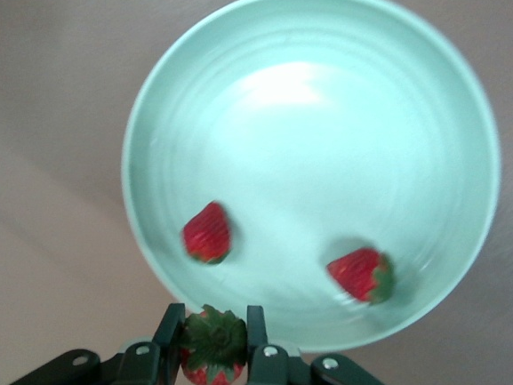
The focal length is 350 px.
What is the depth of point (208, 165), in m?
0.216
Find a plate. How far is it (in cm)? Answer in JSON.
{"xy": [447, 107], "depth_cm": 16.5}
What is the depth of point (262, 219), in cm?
21.6
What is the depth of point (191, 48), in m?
0.185
